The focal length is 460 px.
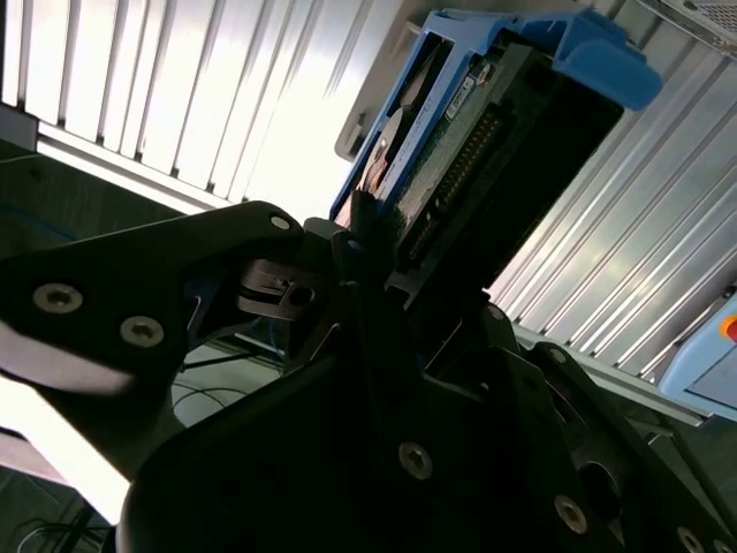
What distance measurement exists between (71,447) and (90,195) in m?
1.54

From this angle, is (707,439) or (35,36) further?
(707,439)

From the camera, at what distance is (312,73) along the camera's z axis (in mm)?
430

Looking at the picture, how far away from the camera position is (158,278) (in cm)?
8.1

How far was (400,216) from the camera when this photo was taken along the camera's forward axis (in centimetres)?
13.7

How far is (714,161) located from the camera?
0.46m

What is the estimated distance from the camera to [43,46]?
426mm

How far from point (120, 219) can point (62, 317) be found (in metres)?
1.53

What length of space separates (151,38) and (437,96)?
390 mm

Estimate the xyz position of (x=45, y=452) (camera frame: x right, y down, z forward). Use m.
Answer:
(-0.051, 0.028, 0.071)

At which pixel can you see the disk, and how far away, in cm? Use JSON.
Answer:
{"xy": [461, 149], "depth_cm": 11.3}

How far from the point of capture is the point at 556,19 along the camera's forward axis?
0.11 metres

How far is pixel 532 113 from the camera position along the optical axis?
0.10 m

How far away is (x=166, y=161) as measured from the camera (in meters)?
0.48

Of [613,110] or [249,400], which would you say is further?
[613,110]

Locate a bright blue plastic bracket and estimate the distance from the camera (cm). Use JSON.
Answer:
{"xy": [599, 59], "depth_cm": 9.3}

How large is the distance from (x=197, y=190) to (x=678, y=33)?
19.16 inches

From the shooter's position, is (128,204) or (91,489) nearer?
(91,489)

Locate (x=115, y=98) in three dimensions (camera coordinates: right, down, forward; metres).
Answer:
(-0.250, -0.174, 0.448)
